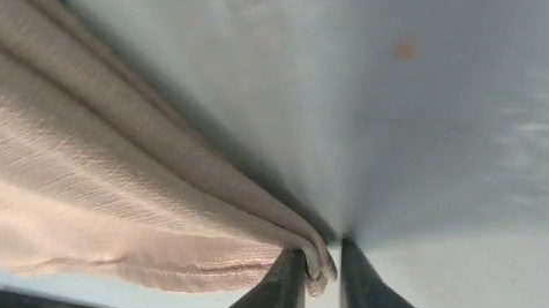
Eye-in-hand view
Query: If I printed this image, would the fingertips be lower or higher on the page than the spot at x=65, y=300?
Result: higher
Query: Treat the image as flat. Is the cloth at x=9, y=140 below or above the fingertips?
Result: above
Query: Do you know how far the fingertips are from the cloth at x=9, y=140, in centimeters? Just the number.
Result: 8.8
